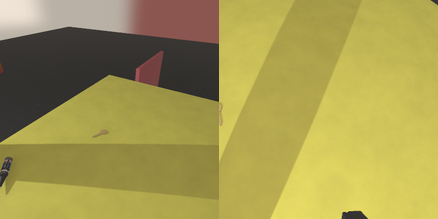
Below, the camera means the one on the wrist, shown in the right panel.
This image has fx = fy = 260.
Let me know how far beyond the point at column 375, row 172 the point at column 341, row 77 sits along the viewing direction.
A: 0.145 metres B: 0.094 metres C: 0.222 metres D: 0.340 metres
B
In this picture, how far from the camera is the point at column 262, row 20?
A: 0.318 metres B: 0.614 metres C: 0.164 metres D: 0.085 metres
B
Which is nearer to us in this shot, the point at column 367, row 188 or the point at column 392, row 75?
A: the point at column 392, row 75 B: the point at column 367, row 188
B
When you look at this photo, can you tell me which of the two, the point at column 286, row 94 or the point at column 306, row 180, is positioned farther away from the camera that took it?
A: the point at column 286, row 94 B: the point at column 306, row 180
A
